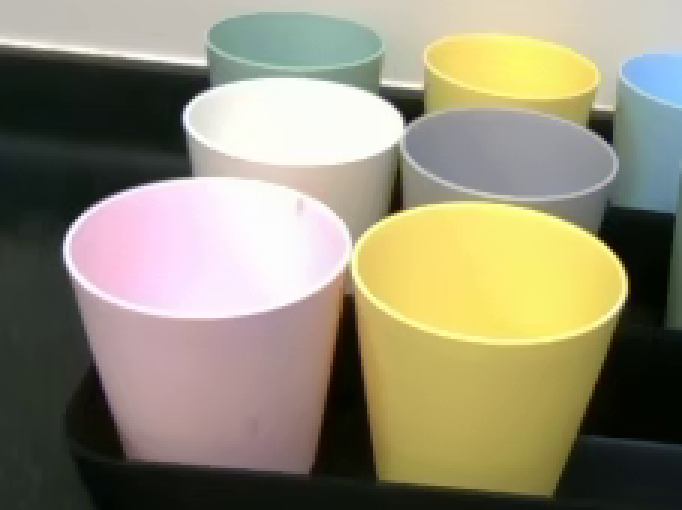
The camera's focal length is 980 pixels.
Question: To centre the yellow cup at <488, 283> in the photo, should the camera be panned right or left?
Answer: right

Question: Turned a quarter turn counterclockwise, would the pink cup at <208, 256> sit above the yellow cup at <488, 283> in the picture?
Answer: no

